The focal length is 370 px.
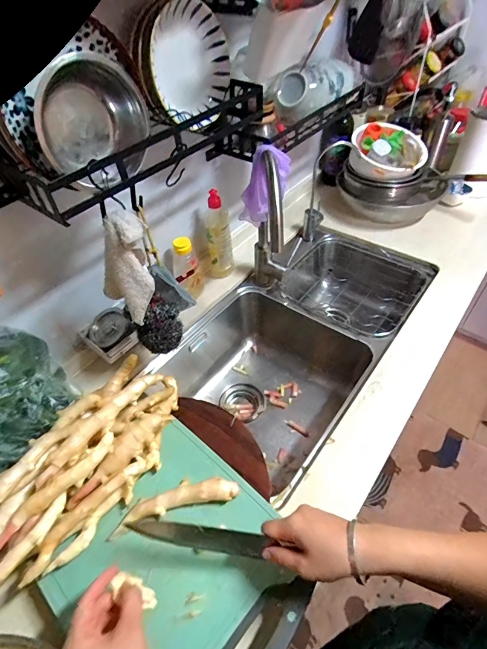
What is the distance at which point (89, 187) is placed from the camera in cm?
47.0

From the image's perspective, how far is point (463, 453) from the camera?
1406 mm

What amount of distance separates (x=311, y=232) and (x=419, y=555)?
83.7 cm

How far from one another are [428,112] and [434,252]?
54.5 centimetres

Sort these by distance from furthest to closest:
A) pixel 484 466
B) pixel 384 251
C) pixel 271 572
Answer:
pixel 484 466, pixel 384 251, pixel 271 572

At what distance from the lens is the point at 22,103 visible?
42.9cm

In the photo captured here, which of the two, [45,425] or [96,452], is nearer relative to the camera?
[96,452]

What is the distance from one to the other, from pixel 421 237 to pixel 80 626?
3.568ft

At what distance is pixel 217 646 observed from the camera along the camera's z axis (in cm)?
42.6

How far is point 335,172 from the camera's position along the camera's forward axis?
1130 millimetres

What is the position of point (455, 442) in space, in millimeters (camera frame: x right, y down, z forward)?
(822, 459, 1431)

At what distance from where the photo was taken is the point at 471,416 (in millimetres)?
1481

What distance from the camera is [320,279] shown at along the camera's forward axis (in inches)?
42.52

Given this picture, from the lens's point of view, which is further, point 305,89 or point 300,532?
point 305,89

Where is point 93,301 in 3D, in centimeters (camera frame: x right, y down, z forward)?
(-30.7, -4.6, 75.6)

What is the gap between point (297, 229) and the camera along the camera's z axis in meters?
1.090

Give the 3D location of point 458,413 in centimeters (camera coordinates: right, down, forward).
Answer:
(86.6, 35.9, 148.6)

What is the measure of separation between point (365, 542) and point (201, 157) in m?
0.766

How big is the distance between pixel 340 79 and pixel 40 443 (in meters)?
0.958

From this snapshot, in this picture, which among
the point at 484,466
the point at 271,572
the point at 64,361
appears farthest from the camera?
the point at 484,466

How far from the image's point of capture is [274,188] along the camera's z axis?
601 millimetres

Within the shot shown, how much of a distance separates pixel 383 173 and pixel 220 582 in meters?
0.990

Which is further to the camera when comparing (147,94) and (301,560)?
(147,94)
